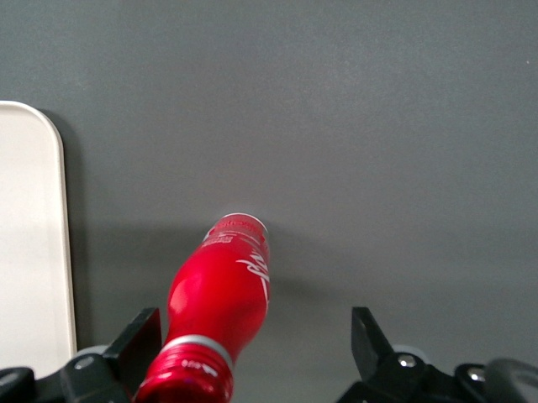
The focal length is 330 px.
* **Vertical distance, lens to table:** 266 millimetres.
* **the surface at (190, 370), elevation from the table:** 177 millimetres.
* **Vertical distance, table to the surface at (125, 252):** 0 millimetres.
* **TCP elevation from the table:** 120 millimetres.
